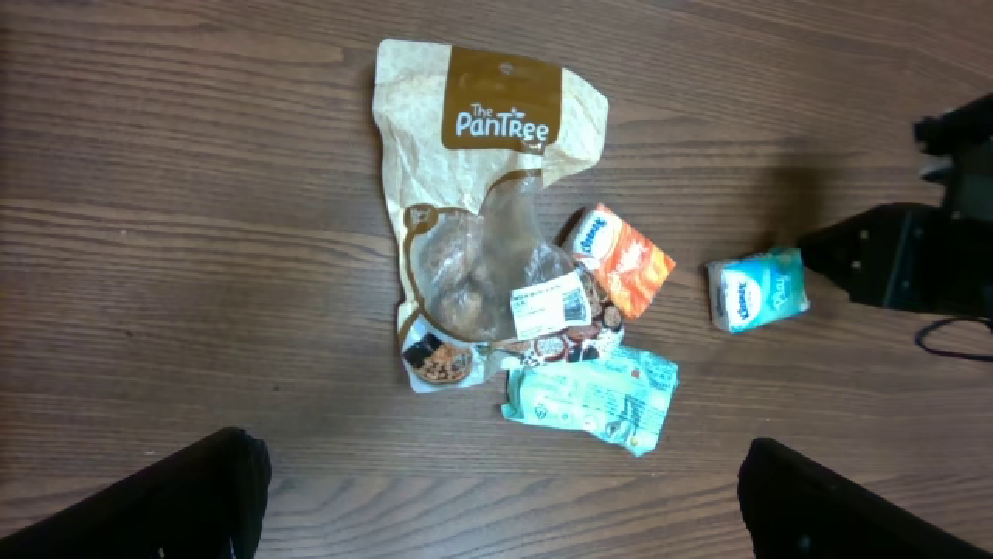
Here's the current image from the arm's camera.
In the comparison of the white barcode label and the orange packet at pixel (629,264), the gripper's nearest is the white barcode label.
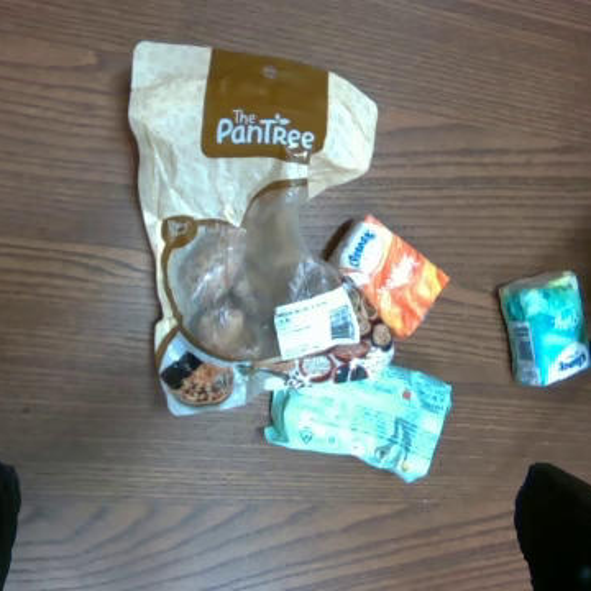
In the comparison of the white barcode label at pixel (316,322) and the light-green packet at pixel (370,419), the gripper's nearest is the white barcode label.
